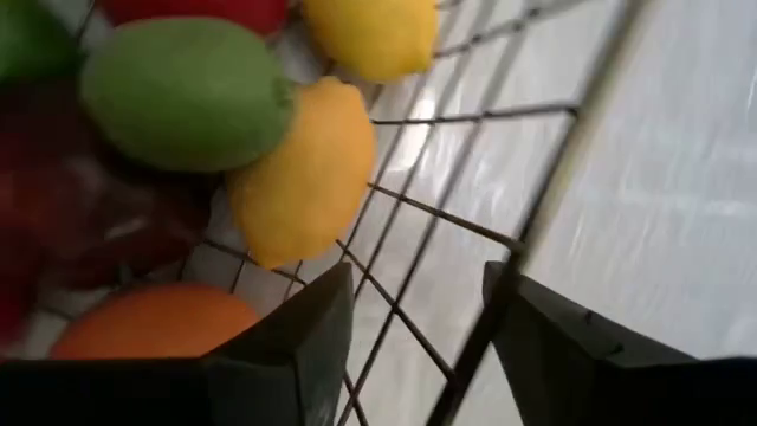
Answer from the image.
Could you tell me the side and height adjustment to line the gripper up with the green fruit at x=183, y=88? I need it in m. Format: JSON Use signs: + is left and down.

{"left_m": 0.064, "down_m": -0.052}

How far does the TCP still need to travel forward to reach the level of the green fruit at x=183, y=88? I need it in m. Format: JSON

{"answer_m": 0.015}

